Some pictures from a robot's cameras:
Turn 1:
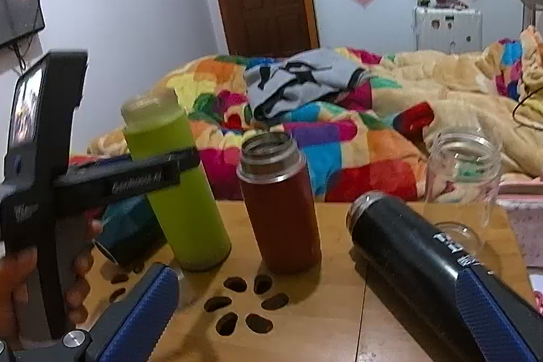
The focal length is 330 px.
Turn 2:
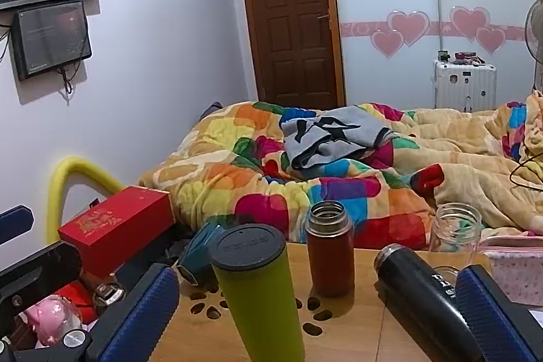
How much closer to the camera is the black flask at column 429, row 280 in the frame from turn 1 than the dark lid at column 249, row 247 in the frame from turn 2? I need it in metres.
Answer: 0.042 m
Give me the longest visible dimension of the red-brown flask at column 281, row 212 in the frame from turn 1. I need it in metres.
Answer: 0.140 m
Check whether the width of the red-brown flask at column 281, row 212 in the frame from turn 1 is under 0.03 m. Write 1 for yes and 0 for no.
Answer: 0
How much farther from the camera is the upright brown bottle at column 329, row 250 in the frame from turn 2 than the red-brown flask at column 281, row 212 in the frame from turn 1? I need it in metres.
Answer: 0.131 m
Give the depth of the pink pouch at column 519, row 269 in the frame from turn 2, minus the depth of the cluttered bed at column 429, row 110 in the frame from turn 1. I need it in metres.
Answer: -0.101 m
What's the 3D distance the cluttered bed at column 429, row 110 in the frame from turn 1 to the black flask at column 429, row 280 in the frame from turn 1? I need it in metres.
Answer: 0.486 m
